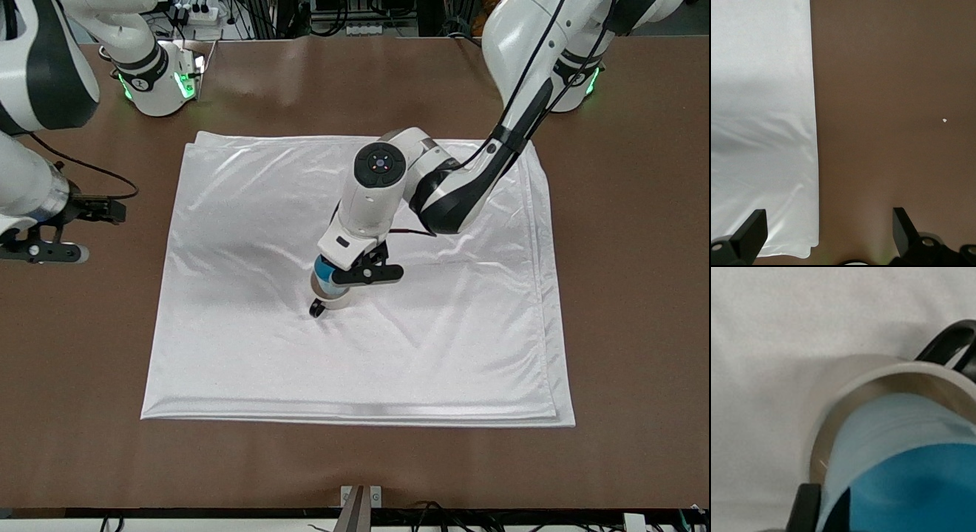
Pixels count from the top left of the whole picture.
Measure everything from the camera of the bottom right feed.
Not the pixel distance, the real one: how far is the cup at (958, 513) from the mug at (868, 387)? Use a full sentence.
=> The mug at (868, 387) lies at a distance from the cup at (958, 513) of about 0.066 m.
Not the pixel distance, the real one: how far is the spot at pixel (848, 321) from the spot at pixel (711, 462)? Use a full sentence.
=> The spot at pixel (711, 462) lies at a distance from the spot at pixel (848, 321) of about 0.116 m.
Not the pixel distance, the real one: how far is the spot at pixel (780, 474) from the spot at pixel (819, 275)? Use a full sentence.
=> The spot at pixel (819, 275) lies at a distance from the spot at pixel (780, 474) of about 0.121 m.
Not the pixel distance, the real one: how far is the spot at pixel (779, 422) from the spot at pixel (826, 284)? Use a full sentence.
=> The spot at pixel (826, 284) lies at a distance from the spot at pixel (779, 422) of about 0.087 m.
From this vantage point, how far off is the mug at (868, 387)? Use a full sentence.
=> The distance from the camera to the mug at (868, 387) is 0.214 m.
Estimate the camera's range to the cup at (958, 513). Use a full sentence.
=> From the lens, the cup at (958, 513) is about 0.202 m away.
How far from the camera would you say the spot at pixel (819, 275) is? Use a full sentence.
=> Looking through the camera, the spot at pixel (819, 275) is about 0.270 m away.
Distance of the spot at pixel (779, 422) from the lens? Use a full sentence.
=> The distance from the camera to the spot at pixel (779, 422) is 0.283 m.
